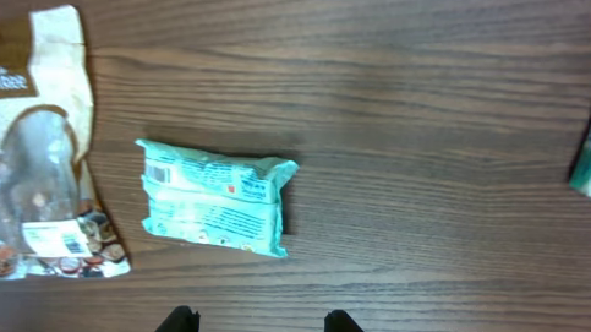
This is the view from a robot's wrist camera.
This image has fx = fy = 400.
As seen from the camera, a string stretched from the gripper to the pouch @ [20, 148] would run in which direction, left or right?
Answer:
left
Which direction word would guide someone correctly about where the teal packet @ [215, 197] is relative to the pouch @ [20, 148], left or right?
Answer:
right
